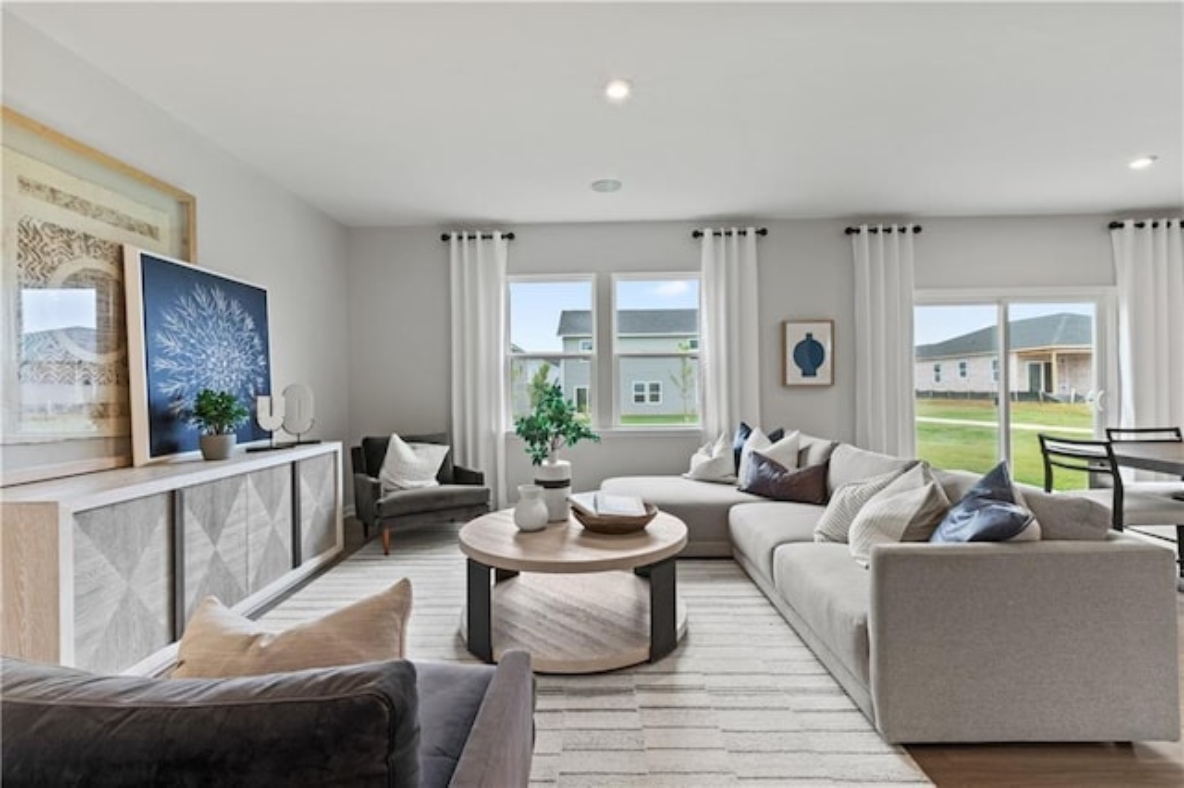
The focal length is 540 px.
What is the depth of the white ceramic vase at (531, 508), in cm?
261.1
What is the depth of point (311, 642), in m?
0.884
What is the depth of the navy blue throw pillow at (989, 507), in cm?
185.7
